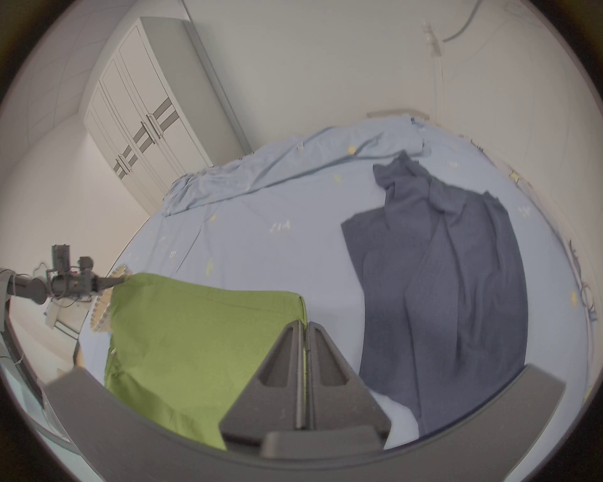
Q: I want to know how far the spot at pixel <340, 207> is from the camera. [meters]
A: 0.365 m.
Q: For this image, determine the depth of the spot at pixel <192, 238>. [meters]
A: 0.485 m.
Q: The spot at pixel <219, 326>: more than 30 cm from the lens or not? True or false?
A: False.
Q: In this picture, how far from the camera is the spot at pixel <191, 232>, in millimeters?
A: 518 mm.
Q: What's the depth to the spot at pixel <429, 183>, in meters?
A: 0.284 m.
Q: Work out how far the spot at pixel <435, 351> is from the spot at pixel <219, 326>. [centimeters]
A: 27.0 cm.
